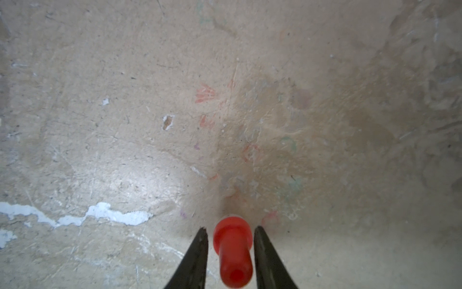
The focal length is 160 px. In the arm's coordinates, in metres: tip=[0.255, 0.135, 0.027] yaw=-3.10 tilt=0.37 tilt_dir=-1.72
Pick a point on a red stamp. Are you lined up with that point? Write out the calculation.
Red stamp: pixel (232, 240)
Spot straight below the gripper: (231, 236)
Offset right in the image ≈ 0.000 m
Offset up in the image ≈ -0.002 m
Image right, in the arm's axes = (cos(yaw), sin(yaw)) = (cos(-3.10), sin(-3.10)) = (-0.999, -0.042)
Image up, in the arm's axes = (-sin(yaw), cos(yaw)) = (0.042, -0.999)
Move = offset right * image right + offset up * image up = 0.000 * (-0.999, -0.042) + (-0.002) * (0.042, -0.999) = (0.000, 0.002) m
Target = tip + move = (0.255, 0.135) + (0.000, 0.002) = (0.255, 0.137) m
Distance to move = sqrt(0.000^2 + 0.002^2) = 0.002 m
Lined up (within 0.02 m)? 0.002 < 0.02, so yes
